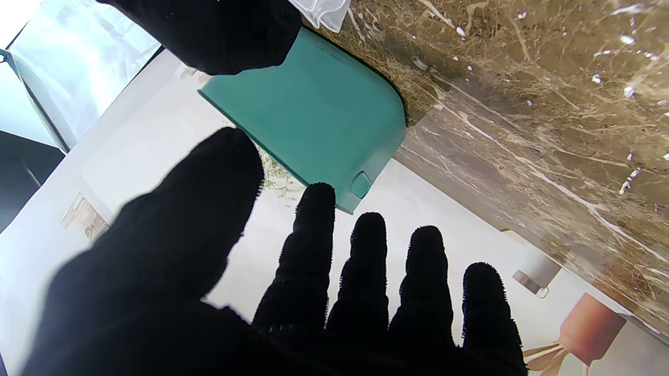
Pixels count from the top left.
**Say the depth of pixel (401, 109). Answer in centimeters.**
Looks like 33.7 cm.

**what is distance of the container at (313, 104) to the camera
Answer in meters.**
Maybe 0.318 m.

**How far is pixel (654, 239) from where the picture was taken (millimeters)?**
Roughly 232 mm from the viewpoint.

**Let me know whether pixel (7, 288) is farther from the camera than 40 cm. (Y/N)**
Y.

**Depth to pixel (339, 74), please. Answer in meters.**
0.319 m, roughly.

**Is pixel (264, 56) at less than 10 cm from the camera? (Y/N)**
N.

